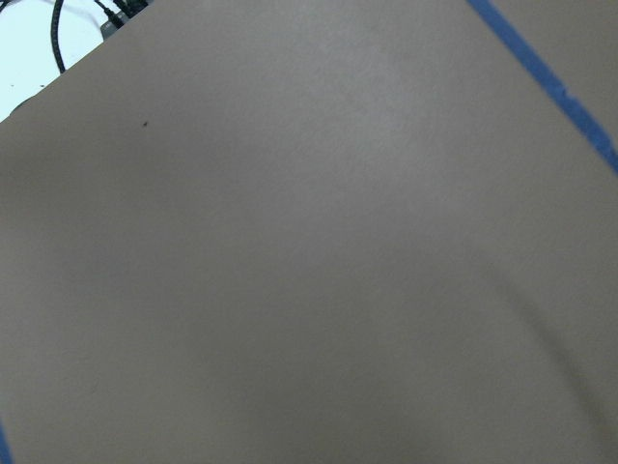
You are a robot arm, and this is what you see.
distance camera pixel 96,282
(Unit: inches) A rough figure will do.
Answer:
It's 11 inches away.
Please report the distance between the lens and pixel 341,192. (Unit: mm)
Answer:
It's about 267 millimetres away.
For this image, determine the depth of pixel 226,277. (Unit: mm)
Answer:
273 millimetres from the camera.
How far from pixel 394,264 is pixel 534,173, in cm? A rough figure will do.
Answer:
My estimate is 9 centimetres.
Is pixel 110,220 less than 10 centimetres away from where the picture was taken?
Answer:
no
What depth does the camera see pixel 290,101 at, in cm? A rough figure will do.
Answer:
29 centimetres.
